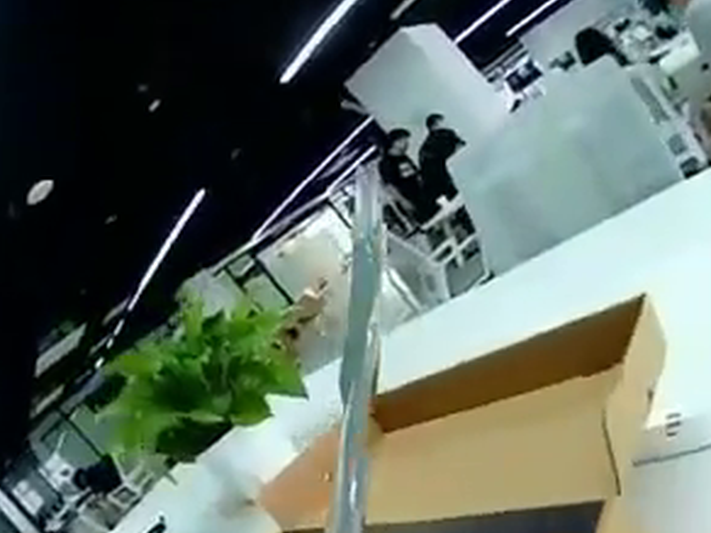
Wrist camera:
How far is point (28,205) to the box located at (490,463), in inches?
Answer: Just about 144.2 inches.
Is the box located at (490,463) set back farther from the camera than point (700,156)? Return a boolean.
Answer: false
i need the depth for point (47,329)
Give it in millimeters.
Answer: 4147 millimeters or so.
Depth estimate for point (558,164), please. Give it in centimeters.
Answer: Depth: 93.2 centimeters.
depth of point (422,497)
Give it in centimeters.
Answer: Approximately 29.8 centimeters.
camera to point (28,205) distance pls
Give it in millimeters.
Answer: 3048 millimeters or so.
